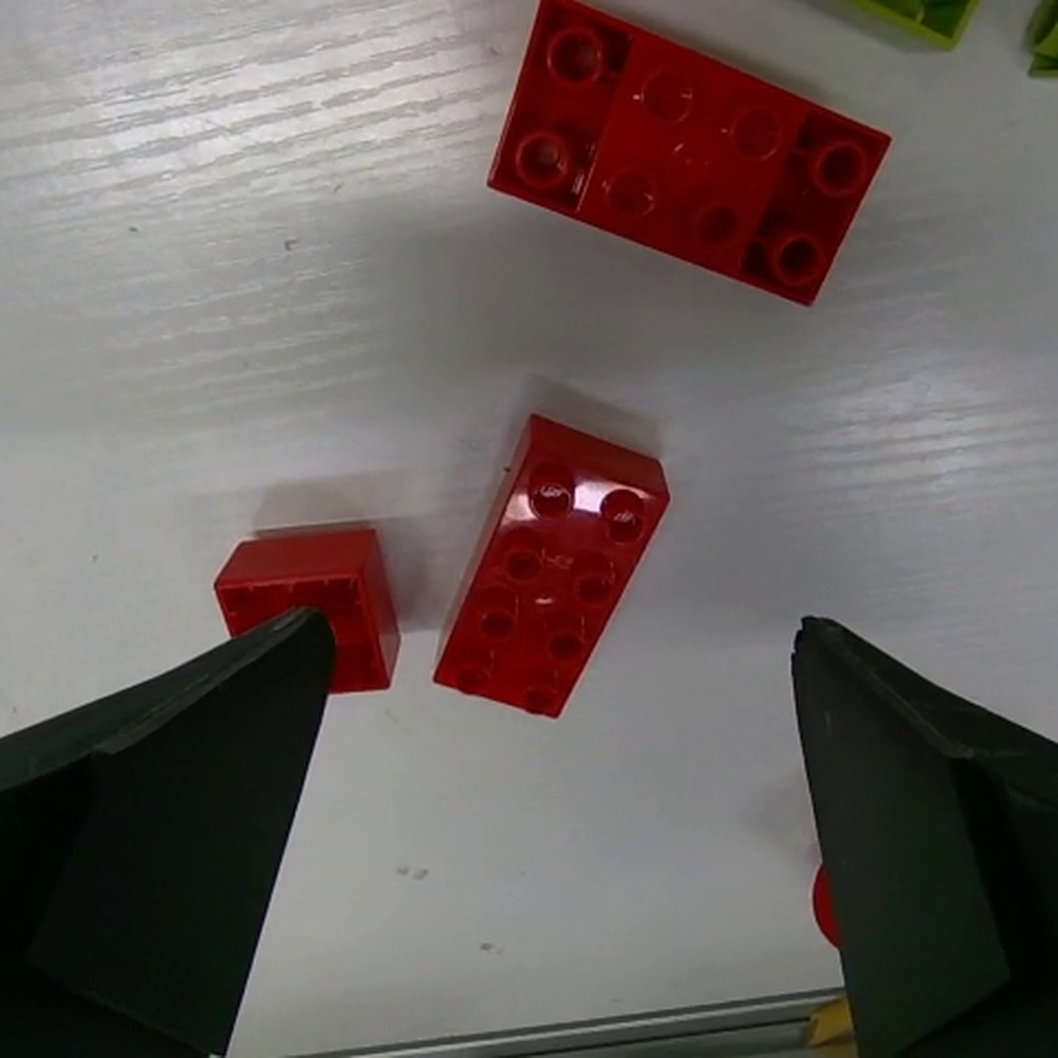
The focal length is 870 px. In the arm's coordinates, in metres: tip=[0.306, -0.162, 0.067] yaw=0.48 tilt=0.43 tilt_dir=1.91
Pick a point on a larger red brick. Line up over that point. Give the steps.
Larger red brick: at (686, 150)
Going straight down, the gripper lands at: (547, 545)
Gap right in the picture ≈ 0.024 m
Gap up in the picture ≈ 0.075 m
Picture right, in the arm's axes = (cos(yaw), sin(yaw)) = (cos(0.48), sin(0.48)) = (0.887, 0.462)
Picture up, in the arm's axes = (-sin(yaw), cos(yaw)) = (-0.462, 0.887)
Move = gap right × picture right + gap up × picture up = 0.024 × (0.887, 0.462) + 0.075 × (-0.462, 0.887) = (-0.013, 0.078) m
Goal = tip + move = (0.306, -0.162) + (-0.013, 0.078) = (0.293, -0.084) m
Length of the move = √((-0.013)² + 0.078²) = 0.079 m
Lined up before moving (within 0.02 m)? 0.079 ≥ 0.02, so no
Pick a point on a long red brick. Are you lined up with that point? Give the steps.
Long red brick: at (554, 565)
Going straight down, the gripper lands at: (547, 545)
Gap right in the picture ≈ 0.002 m
Gap up in the picture ≈ -0.005 m
Picture right, in the arm's axes = (cos(yaw), sin(yaw)) = (cos(0.48), sin(0.48)) = (0.887, 0.462)
Picture up, in the arm's axes = (-sin(yaw), cos(yaw)) = (-0.462, 0.887)
Move = gap right × picture right + gap up × picture up = 0.002 × (0.887, 0.462) + (-0.005) × (-0.462, 0.887) = (0.004, -0.004) m
Goal = tip + move = (0.306, -0.162) + (0.004, -0.004) = (0.310, -0.166) m
Length of the move = √(0.004² + (-0.004)²) = 0.006 m
Lined up (within 0.02 m)? 0.006 < 0.02, so yes
